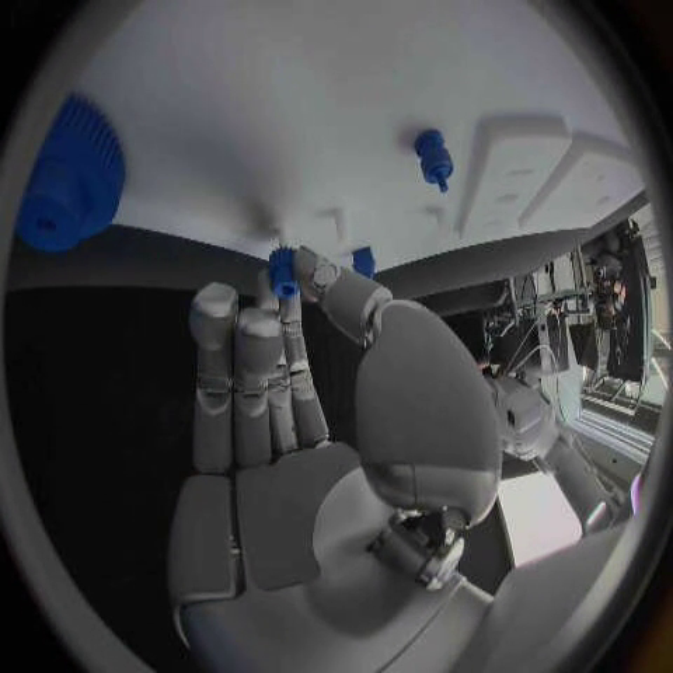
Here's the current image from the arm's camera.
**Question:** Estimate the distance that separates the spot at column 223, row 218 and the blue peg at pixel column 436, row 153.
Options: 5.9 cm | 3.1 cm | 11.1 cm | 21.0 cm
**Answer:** 11.1 cm

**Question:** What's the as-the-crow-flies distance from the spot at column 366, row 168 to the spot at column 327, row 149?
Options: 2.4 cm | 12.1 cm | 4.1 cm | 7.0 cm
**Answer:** 2.4 cm

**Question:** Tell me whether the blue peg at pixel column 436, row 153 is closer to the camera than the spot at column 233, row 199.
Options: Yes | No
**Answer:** Yes

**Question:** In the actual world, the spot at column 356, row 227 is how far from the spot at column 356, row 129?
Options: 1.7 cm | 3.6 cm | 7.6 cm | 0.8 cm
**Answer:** 7.6 cm

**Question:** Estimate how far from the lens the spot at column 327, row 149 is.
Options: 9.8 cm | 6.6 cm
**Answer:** 6.6 cm

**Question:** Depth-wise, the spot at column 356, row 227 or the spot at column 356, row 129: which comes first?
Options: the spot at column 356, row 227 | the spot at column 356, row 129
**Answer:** the spot at column 356, row 129

